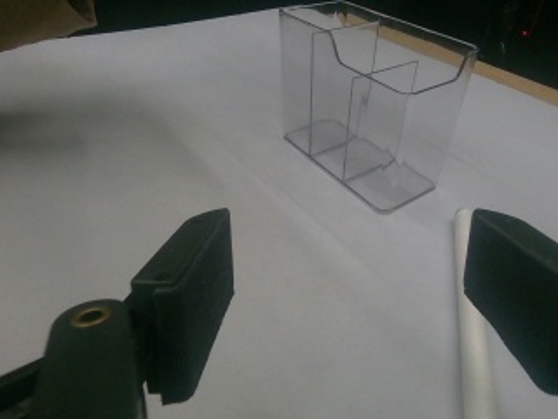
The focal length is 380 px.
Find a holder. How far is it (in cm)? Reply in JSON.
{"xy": [375, 112], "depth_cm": 22.1}
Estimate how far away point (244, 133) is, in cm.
33.2
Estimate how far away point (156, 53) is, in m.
0.473
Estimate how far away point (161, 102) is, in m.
0.371
